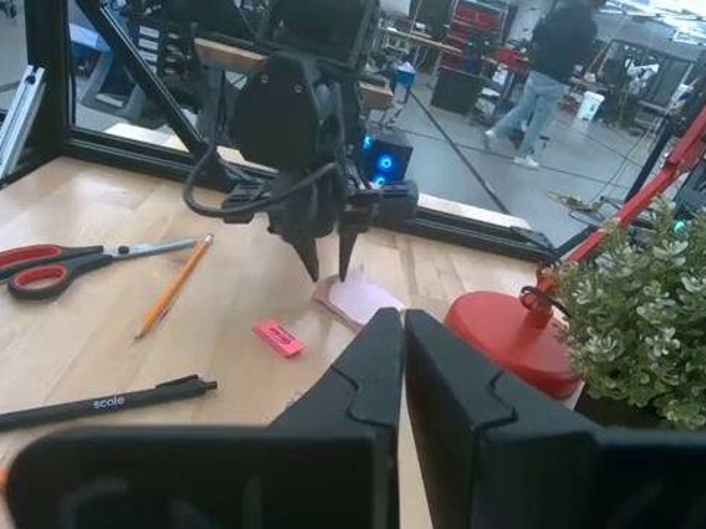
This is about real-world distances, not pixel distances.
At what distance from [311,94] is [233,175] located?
1.209 ft

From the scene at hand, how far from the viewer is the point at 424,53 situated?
4618mm

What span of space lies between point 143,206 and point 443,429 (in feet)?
1.867

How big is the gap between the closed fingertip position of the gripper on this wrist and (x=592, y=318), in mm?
266

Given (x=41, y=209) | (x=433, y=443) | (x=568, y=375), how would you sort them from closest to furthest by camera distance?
(x=433, y=443) → (x=568, y=375) → (x=41, y=209)

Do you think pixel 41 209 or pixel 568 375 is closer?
pixel 568 375

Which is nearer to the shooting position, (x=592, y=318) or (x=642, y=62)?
(x=592, y=318)

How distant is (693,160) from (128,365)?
0.576 m

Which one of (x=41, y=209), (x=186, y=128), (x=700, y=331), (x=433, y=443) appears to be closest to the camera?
(x=433, y=443)

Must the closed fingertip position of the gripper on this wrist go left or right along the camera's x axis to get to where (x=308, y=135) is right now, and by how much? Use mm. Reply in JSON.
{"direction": "left", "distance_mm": 42}

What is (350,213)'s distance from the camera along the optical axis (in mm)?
427

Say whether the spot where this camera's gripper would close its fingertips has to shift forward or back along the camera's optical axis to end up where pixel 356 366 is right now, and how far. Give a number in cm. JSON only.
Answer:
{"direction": "back", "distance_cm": 3.3}

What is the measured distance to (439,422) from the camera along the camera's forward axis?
0.259 ft

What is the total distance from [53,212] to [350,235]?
32.3cm

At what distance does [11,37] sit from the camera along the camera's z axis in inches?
149.58

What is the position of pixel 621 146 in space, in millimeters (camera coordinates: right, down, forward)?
(2421, -1068, 4271)

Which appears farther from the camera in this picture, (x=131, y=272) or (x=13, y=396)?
(x=131, y=272)

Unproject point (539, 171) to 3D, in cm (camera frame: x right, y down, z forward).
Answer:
(171.0, -85.9, 437.4)

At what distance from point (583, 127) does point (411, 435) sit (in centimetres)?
488.9

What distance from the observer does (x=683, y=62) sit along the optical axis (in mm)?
3995

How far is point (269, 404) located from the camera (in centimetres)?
35.8

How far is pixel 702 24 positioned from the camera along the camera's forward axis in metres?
3.847

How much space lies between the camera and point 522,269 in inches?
27.20

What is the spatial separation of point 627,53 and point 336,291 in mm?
4880

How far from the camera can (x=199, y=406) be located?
340mm

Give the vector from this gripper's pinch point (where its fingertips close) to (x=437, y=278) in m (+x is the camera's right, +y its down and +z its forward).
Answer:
(0.095, -0.001, 0.492)

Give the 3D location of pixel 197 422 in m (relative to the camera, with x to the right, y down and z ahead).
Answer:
(-0.106, 0.108, 0.328)
